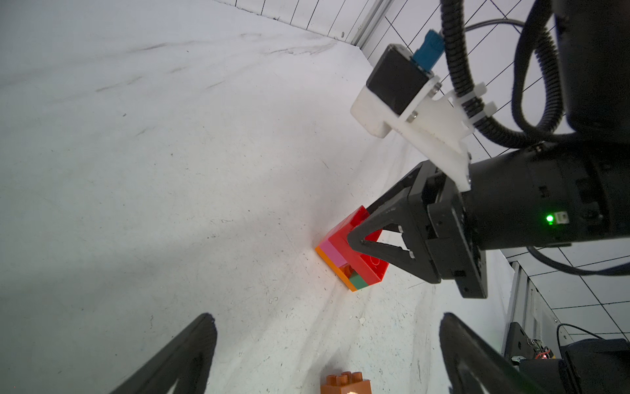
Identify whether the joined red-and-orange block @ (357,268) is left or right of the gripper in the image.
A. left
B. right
B.
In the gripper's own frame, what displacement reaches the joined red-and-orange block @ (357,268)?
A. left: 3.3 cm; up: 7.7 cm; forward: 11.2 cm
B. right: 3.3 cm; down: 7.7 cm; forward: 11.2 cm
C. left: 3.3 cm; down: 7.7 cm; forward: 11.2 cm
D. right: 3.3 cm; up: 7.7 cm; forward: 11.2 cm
B.
